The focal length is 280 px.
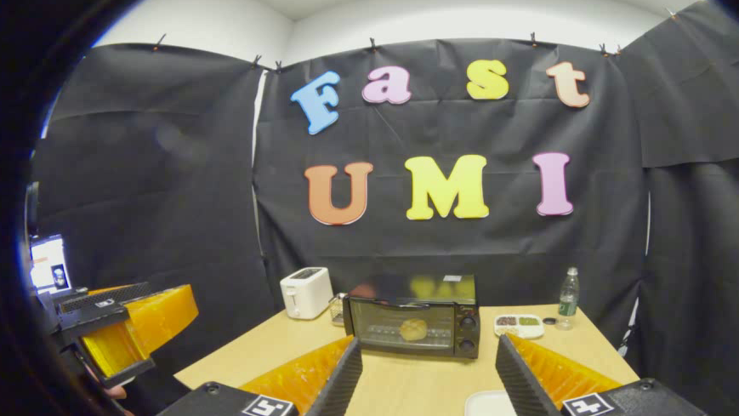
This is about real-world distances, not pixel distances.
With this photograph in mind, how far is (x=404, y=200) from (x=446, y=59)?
0.802m

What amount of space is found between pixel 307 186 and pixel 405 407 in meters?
1.032

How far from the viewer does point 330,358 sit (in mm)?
118

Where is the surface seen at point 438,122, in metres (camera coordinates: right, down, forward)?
(0.284, -0.434, 1.115)

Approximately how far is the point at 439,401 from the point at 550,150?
1121 mm

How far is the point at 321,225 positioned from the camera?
118.2 centimetres

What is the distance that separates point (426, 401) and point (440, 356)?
0.169 m

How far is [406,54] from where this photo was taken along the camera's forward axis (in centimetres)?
113.6

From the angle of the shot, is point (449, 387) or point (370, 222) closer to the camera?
point (449, 387)

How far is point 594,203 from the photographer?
0.846 meters

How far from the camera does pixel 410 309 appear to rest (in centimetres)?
55.8

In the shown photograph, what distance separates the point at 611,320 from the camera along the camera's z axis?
0.741 meters

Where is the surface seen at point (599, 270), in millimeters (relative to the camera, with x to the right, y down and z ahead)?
(945, 280, 800)

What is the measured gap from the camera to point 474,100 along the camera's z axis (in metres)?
1.066

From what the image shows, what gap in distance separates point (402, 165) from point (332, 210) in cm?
37.1

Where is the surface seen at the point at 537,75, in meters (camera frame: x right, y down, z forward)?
(0.747, -0.761, 0.974)

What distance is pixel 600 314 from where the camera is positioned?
0.768 meters

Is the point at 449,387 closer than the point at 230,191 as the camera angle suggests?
Yes

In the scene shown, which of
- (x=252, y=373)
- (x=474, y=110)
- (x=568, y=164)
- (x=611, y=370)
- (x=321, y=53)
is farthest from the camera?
(x=321, y=53)

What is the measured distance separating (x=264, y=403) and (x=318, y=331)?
80.5 centimetres

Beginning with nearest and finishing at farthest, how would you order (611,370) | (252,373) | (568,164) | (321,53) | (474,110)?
1. (611,370)
2. (252,373)
3. (568,164)
4. (474,110)
5. (321,53)

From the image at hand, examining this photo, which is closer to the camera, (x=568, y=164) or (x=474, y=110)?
(x=568, y=164)

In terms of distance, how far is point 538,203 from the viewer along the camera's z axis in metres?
0.951
